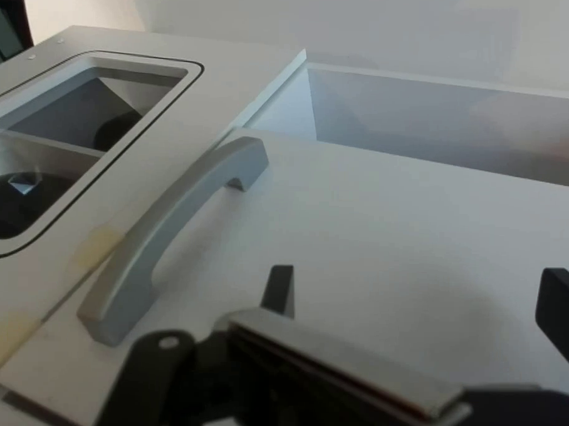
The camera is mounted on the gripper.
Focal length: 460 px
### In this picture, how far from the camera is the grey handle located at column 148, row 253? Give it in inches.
8.0 inches

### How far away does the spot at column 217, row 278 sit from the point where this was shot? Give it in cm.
21.4 centimetres

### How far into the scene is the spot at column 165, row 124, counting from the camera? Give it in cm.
32.2 centimetres

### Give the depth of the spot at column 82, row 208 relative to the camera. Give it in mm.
268 millimetres

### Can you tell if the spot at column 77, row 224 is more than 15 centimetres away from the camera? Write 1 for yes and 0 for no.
1

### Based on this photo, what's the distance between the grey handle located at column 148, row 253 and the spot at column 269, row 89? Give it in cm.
18.2 centimetres

